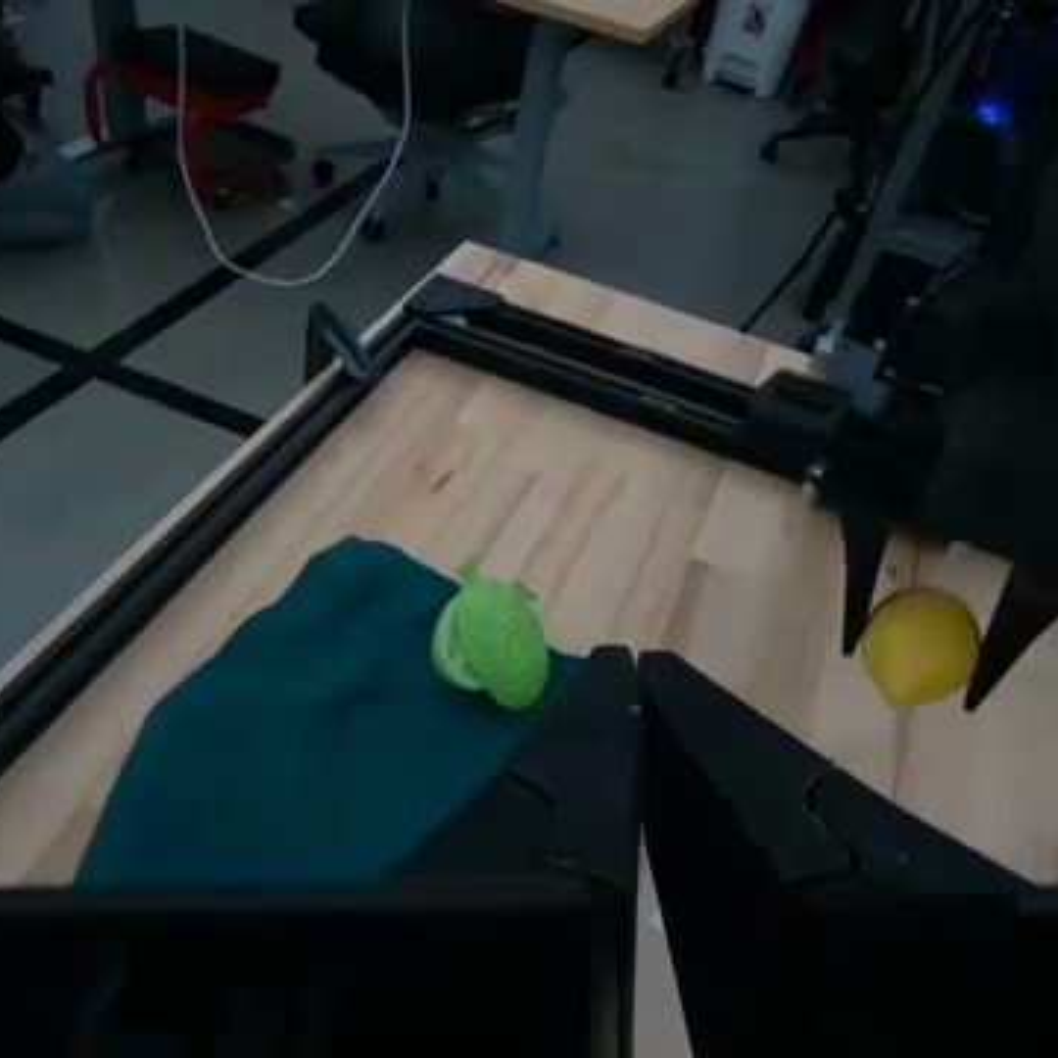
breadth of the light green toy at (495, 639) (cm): 6
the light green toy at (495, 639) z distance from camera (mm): 477
